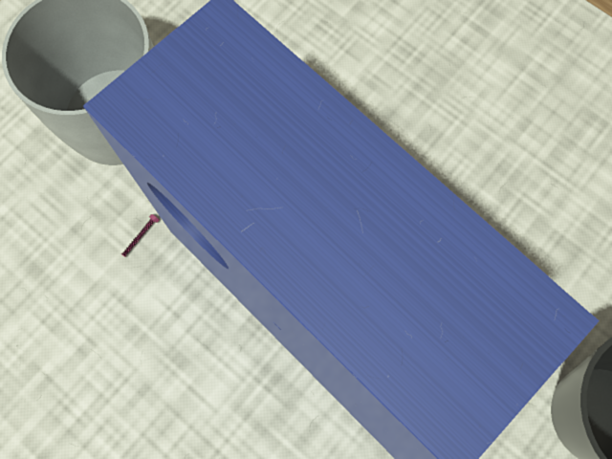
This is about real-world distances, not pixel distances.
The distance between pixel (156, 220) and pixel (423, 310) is 23.9 centimetres.
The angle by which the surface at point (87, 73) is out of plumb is 9 deg.
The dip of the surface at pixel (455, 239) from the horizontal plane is 0 deg.
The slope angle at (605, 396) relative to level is 0 deg.
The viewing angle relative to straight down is 17 deg.
